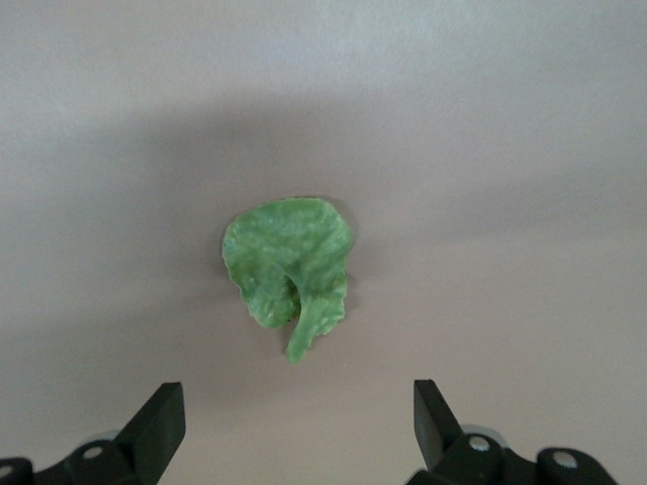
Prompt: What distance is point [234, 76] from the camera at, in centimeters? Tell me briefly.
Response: Point [234, 76] is at a depth of 24.0 centimeters.

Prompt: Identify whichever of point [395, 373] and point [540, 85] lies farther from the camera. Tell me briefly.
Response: In this photo, of point [395, 373] and point [540, 85], the more distant one is point [395, 373].

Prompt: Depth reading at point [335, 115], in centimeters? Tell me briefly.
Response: Seen from the camera, point [335, 115] lies at a depth of 25.0 centimeters.

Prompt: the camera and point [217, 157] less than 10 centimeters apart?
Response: No

